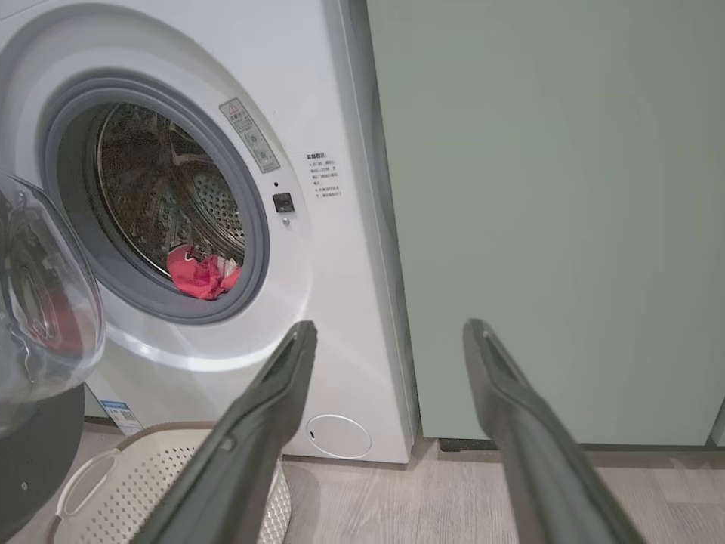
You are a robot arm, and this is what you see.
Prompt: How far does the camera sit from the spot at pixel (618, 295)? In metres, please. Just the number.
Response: 0.418

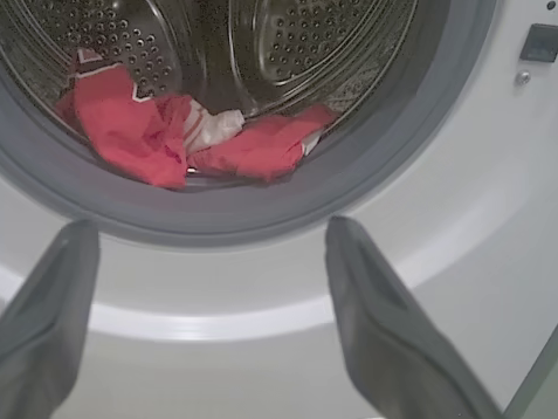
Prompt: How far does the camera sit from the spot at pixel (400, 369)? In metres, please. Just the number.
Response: 0.076

